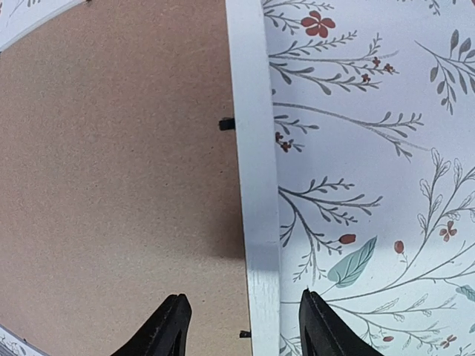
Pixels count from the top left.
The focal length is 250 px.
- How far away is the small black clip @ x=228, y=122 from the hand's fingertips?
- From the fingertips, the distance to the small black clip @ x=228, y=122 comes to 3.0 in.
